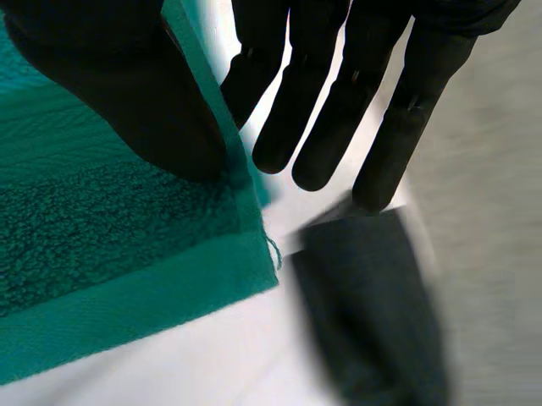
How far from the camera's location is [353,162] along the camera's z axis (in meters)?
0.560

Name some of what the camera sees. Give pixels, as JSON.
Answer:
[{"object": "towel", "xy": [102, 254]}]

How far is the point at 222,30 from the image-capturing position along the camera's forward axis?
16.83 inches
